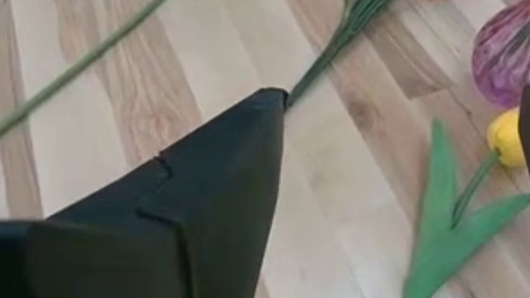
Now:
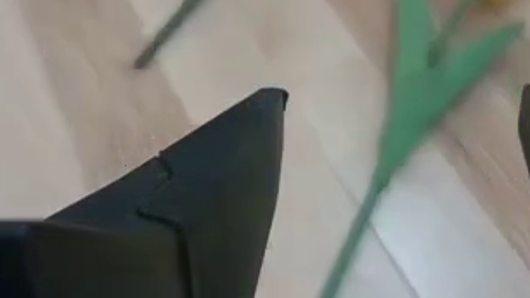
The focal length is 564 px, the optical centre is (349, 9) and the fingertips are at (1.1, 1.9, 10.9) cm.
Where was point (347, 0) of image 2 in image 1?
[386, 151]
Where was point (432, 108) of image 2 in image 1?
[451, 259]
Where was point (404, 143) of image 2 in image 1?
[425, 288]
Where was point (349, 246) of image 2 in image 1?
out of view
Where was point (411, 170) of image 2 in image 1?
out of view
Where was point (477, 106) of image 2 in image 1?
[488, 263]
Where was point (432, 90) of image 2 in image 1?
[452, 243]
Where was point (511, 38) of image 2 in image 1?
[523, 206]
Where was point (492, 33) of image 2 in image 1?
[507, 199]
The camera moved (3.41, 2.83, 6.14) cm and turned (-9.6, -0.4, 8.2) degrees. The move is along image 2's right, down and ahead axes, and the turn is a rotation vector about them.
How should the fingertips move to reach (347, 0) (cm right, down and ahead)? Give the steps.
Same point in image 1: (386, 151)
Lens distortion: small
Corrected for the turn = (386, 151) rotated by (9.6, 0.4, -8.2) degrees = (402, 47)
Disparity in x = 402 - 347 = 55 px
Pixels from centre = 402 - 349 = 53 px
Depth = (focal length * move right - pixels from centre * move ahead) / disparity = (564 * 3.41 - 53 * 6.14) / 55 = (1923.24 - 325.42) / 55 = 1597.82 / 55 = 29.1 cm
Right of the camera = (x - centre x) * depth / focal length = (347 - 349) * 29.1 / 564 = -0.1 cm
Down from the camera = (y - centre y) * depth / focal length = (0 - 9) * 29.1 / 564 = -0.5 cm
From the fingertips = (right, down, depth) - fingertips = (-0.1, -0.5, 29.1) - (1.1, 1.9, 10.9) = (-1.2, -2.4, 18.2) cm
Between the fingers? no
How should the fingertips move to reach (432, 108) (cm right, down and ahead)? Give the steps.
Same point in image 1: (451, 259)
Lens distortion: small
Corrected for the turn = (451, 259) rotated by (9.6, 0.4, -8.2) degrees = (476, 137)
Disparity in x = 476 - 432 = 44 px
Pixels from centre = 476 - 349 = 127 px
Depth = (focal length * move right - pixels from centre * move ahead) / disparity = (564 * 3.41 - 127 * 6.14) / 44 = (1923.24 - 779.78) / 44 = 1143.46 / 44 = 26.0 cm
Right of the camera = (x - centre x) * depth / focal length = (432 - 349) * 26.0 / 564 = 3.8 cm
Down from the camera = (y - centre y) * depth / focal length = (108 - 9) * 26.0 / 564 = 4.6 cm
From the fingertips = (right, down, depth) - fingertips = (3.8, 4.6, 26.0) - (1.1, 1.9, 10.9) = (2.7, 2.7, 15.1) cm
Between the fingers? no
